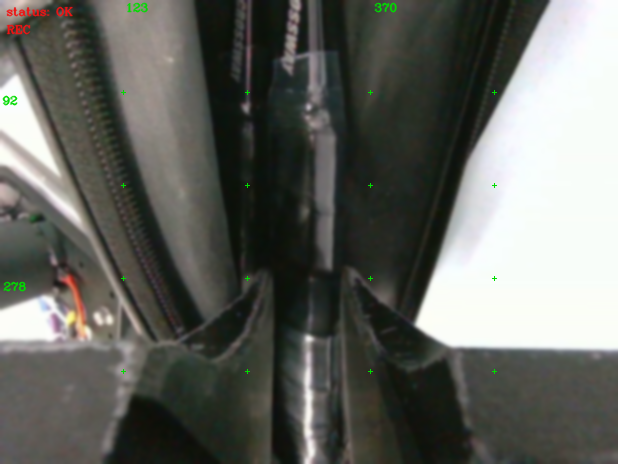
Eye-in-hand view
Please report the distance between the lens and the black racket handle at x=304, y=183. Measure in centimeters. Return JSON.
{"estimate_cm": 13.2}

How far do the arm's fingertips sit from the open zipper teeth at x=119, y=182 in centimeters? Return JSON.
{"estimate_cm": 7.7}

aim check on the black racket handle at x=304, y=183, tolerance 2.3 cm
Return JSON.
{"estimate": false}

